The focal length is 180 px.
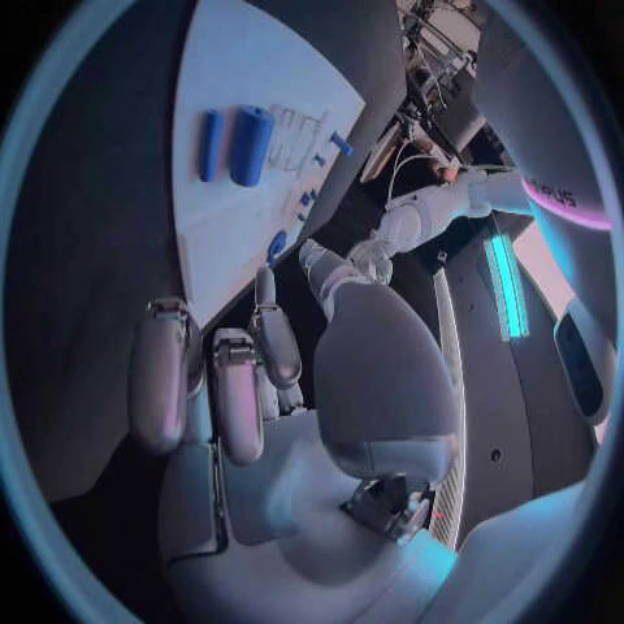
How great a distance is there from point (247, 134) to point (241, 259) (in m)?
0.211

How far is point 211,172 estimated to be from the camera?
11.4 cm

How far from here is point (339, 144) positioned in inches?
10.10

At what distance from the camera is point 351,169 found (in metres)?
0.546

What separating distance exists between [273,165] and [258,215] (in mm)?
73

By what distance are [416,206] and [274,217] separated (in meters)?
0.331

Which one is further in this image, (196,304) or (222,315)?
(222,315)

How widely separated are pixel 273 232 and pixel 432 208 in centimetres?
38.4

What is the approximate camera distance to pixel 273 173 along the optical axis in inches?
8.54

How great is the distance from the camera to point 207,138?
93 millimetres

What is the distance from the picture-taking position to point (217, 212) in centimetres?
17.5

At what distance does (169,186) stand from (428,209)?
1.583ft

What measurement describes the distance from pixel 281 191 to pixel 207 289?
0.591 feet

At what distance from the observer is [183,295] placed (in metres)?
0.203

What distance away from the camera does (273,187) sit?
0.241 metres

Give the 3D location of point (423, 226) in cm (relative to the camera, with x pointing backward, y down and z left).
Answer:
(-34.6, -16.3, -27.8)

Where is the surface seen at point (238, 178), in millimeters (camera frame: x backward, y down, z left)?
(-141, -102, 66)

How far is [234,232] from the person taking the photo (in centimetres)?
23.2

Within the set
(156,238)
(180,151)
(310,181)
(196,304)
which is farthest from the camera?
(310,181)

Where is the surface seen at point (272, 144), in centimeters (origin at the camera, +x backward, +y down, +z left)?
(-15.9, -14.9, 3.9)

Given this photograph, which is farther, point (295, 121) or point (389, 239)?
point (389, 239)

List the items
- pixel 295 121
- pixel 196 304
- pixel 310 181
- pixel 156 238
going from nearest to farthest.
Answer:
1. pixel 156 238
2. pixel 295 121
3. pixel 196 304
4. pixel 310 181

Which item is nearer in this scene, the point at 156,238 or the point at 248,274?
the point at 156,238
